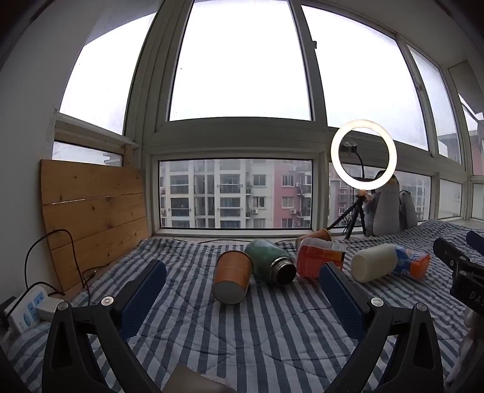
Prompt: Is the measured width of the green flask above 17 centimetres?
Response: no

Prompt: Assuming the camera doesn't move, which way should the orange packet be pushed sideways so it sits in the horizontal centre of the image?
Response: left

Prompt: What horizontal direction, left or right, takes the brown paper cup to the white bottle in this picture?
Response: right

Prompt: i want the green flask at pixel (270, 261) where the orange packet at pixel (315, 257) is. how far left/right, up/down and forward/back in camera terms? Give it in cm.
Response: 8.9 centimetres to the right / 0.5 centimetres up / 0.2 centimetres back

